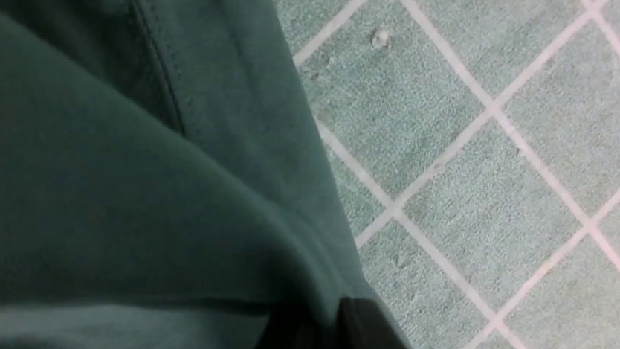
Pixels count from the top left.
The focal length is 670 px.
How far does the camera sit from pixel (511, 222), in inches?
approx. 7.3 in
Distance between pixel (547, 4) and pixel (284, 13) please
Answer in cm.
approx. 7.1 cm
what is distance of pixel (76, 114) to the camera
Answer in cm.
approx. 13.0 cm
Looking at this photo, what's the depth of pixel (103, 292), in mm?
approx. 137 mm
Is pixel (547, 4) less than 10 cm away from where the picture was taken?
no
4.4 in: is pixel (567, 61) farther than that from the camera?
yes
